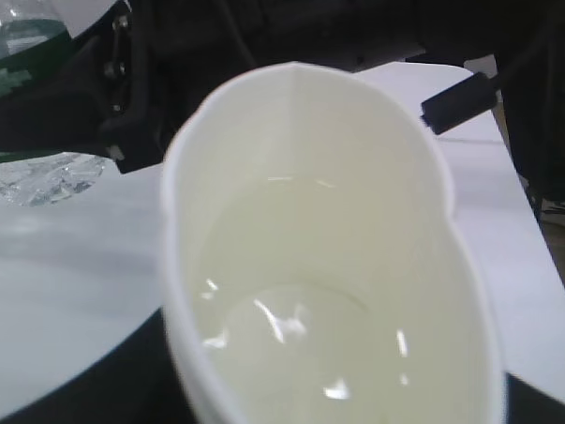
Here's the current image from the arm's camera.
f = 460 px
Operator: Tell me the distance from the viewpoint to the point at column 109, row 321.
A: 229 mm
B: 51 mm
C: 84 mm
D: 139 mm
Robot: A
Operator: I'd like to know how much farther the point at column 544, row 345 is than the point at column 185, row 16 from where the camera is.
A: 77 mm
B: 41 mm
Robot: B
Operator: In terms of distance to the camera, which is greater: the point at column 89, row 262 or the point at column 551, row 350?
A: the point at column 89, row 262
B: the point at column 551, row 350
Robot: A
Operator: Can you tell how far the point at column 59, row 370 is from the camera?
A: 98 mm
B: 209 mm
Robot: B
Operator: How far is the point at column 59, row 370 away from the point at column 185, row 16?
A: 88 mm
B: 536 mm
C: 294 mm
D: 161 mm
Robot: D
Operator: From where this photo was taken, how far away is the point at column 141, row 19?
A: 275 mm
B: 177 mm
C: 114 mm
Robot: B
